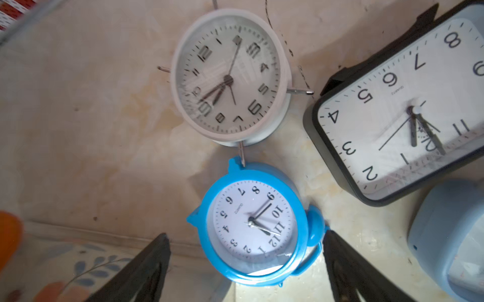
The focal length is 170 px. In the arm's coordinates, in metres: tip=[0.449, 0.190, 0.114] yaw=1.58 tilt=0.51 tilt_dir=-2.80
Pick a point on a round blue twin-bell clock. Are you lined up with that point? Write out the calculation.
Round blue twin-bell clock: pixel (256, 230)
Going straight down, the gripper lands at: (258, 204)
Offset right in the picture: about -0.002 m
Offset up in the picture: about -0.024 m
Picture right, in the arm's axes = (cos(yaw), sin(yaw)) = (cos(1.58), sin(1.58)) = (-0.009, 1.000)
Picture up, in the arm's axes = (-sin(yaw), cos(yaw)) = (-1.000, -0.009)
Move = offset right * picture right + offset up * picture up = -0.002 * (-0.009, 1.000) + (-0.024) * (-1.000, -0.009) = (0.024, -0.002) m
New position = tip + move = (0.449, 0.190) + (0.024, -0.002) = (0.473, 0.188) m
Length of the move = sqrt(0.024^2 + (-0.002)^2) = 0.024 m
Lined up (within 0.02 m)? 0.024 >= 0.02, so no
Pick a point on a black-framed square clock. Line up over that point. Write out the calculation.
Black-framed square clock: pixel (403, 109)
Going straight down, the gripper lands at: (258, 204)
Offset right in the picture: about 0.120 m
Offset up in the picture: about 0.083 m
Picture right, in the arm's axes = (cos(yaw), sin(yaw)) = (cos(1.58), sin(1.58)) = (-0.009, 1.000)
Picture up, in the arm's axes = (-sin(yaw), cos(yaw)) = (-1.000, -0.009)
Move = offset right * picture right + offset up * picture up = 0.120 * (-0.009, 1.000) + 0.083 * (-1.000, -0.009) = (-0.084, 0.119) m
New position = tip + move = (0.449, 0.190) + (-0.084, 0.119) = (0.365, 0.309) m
Length of the move = sqrt((-0.084)^2 + 0.119^2) = 0.146 m
Lined up already (within 0.02 m)? 0.146 >= 0.02, so no
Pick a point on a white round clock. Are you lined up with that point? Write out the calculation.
White round clock: pixel (230, 75)
Going straight down, the gripper lands at: (258, 204)
Offset right in the picture: about -0.024 m
Offset up in the picture: about 0.113 m
Picture right, in the arm's axes = (cos(yaw), sin(yaw)) = (cos(1.58), sin(1.58)) = (-0.009, 1.000)
Picture up, in the arm's axes = (-sin(yaw), cos(yaw)) = (-1.000, -0.009)
Move = offset right * picture right + offset up * picture up = -0.024 * (-0.009, 1.000) + 0.113 * (-1.000, -0.009) = (-0.113, -0.025) m
New position = tip + move = (0.449, 0.190) + (-0.113, -0.025) = (0.336, 0.165) m
Length of the move = sqrt((-0.113)^2 + (-0.025)^2) = 0.116 m
Lined up (within 0.02 m)? 0.116 >= 0.02, so no
